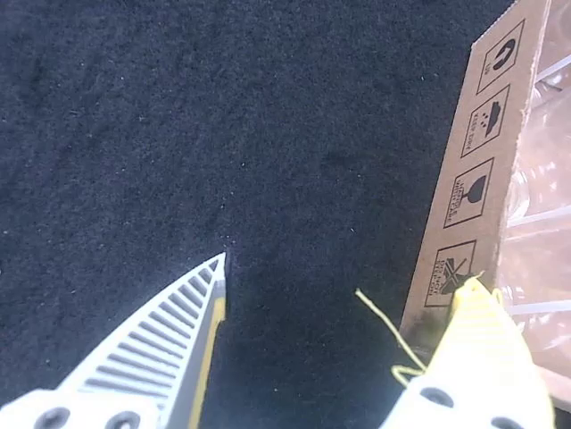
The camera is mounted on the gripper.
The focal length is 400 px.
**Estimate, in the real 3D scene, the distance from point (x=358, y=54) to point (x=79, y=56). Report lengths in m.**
Just about 0.121 m.

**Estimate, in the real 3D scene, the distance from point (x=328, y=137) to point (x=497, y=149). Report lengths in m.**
Just about 0.065 m.

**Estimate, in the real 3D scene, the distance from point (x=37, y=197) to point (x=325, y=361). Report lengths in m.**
Just about 0.124 m.

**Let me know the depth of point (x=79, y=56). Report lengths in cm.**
About 16.6 cm from the camera.

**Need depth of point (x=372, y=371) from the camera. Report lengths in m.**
0.157 m from the camera.

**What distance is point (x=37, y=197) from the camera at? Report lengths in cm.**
It's roughly 15.1 cm from the lens.

